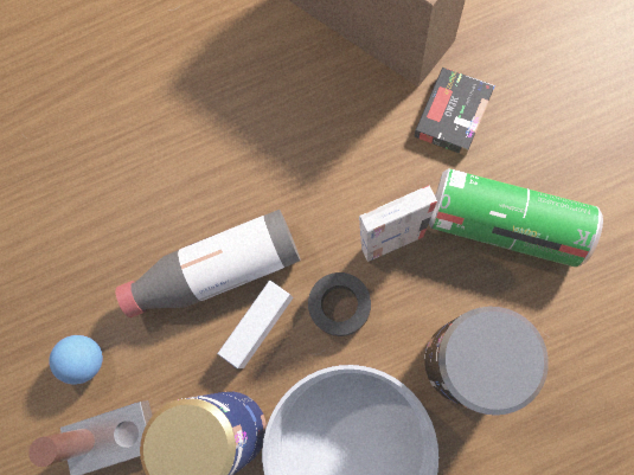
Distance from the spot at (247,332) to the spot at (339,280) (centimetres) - 9.2 cm
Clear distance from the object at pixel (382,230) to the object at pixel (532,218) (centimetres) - 0.5 cm
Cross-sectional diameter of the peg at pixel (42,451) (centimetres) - 2.2 cm
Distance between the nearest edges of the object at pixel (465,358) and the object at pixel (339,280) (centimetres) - 5.7 cm
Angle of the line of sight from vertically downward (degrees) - 14 deg
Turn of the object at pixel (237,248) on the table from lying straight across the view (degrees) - 21 deg
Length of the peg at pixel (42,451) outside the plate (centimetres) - 5.9 cm
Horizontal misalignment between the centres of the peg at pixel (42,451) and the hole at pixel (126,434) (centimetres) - 4.0 cm
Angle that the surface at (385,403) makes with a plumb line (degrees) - 90 deg
